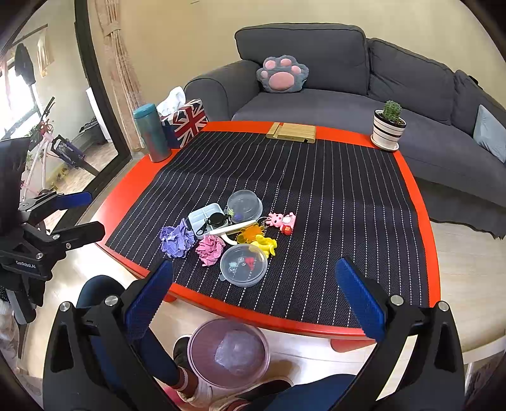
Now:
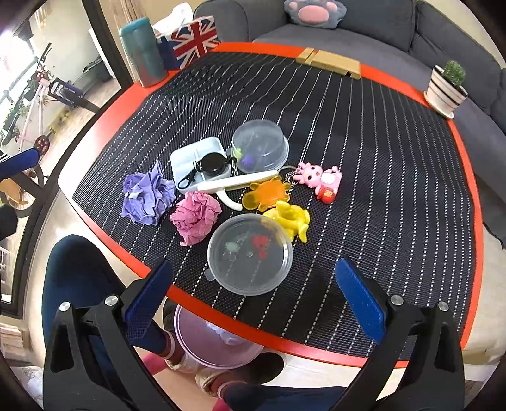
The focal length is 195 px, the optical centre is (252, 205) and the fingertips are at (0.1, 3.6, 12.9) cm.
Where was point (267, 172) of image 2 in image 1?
[250, 221]
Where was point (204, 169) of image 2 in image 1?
[212, 223]
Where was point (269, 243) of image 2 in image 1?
[254, 258]
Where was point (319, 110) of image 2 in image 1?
[282, 176]
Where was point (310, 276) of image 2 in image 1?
[281, 277]
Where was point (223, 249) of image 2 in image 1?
[228, 264]
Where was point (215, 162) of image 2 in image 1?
[218, 218]
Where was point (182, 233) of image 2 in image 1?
[202, 259]
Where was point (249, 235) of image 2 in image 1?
[243, 256]
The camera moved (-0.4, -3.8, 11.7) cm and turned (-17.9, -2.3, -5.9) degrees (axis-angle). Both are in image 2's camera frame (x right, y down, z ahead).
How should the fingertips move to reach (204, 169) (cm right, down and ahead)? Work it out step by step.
In image 1: (212, 223)
Lens distortion: small
With the camera's turn undone = (212, 223) rotated by (17.9, 2.3, 5.9) degrees = (221, 158)
Shift in x = 221 - 204 = 17 px
Pixels from centre = 221 - 252 = -31 px
Depth = (focal length · move right - pixels from centre · move ahead) / shift = (195 · (-0.4) - (-31) · 11.7) / 17 = (-78 - (-362.7)) / 17 = 284.7 / 17 = 16.7 cm
Right of the camera ≈ -4.3 cm
Down from the camera ≈ -3.2 cm
From the fingertips = (right, down, depth) - fingertips = (-4.3, -3.2, 16.7) - (0.1, 3.6, 12.9) = (-4.4, -6.8, 3.8) cm
Is that point where the fingertips would close? no
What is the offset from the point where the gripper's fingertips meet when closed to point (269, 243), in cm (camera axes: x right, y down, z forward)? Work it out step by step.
In image 1: (254, 258)
Lens distortion: small
With the camera's turn undone = (254, 258) rotated by (17.9, 2.3, 5.9) degrees = (259, 196)
Shift in y = 196 - 243 = -47 px
Pixels from centre = 196 - 205 = -9 px
Depth = (focal length · move down - pixels from centre · move ahead) / shift = (195 · (-3.8) - (-9) · 11.7) / (-47) = (-741 - (-105.3)) / (-47) = -635.7 / (-47) = 13.5 cm
Right of the camera = (x - centre x) · depth / focal length = (269 - 252) · 13.5 / 195 = 1.2 cm
Down from the camera = (y - centre y) · depth / focal length = (243 - 205) · 13.5 / 195 = 2.6 cm
From the fingertips = (right, down, depth) - fingertips = (1.2, 2.6, 13.5) - (0.1, 3.6, 12.9) = (1.1, -1.0, 0.6) cm
Is that point where the fingertips would close? maybe
